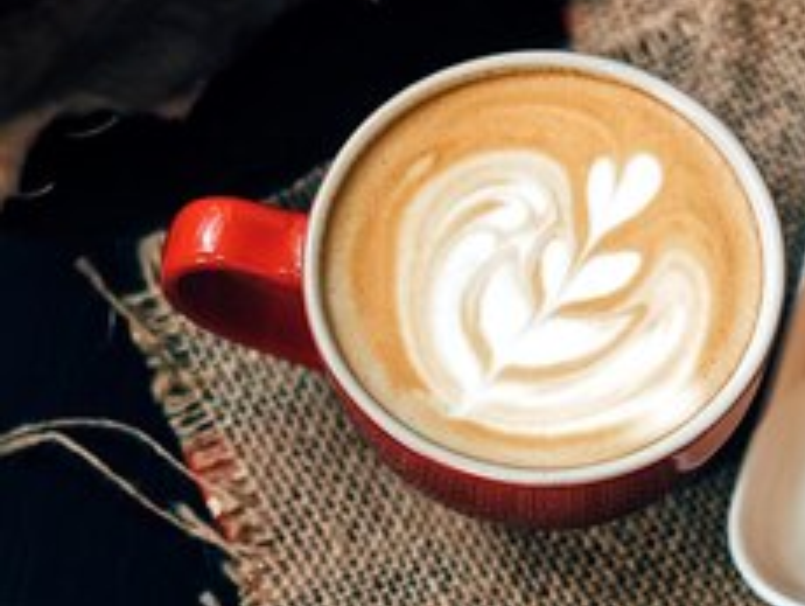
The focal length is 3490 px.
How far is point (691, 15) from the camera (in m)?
0.72
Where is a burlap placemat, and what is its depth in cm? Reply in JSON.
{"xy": [736, 29], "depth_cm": 71.8}
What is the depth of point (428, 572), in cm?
67.5
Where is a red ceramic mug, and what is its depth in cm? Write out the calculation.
Location: (512, 281)
Edge pixels: (162, 260), (778, 295)
Apparent size = √((778 − 162)² + (295 − 260)²) = 617 px
Real size ≈ 11.4 cm
Depth = focal length × real size / apparent size = 3490 × 11.4 / 617 = 64.5 cm
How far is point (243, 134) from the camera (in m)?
0.71
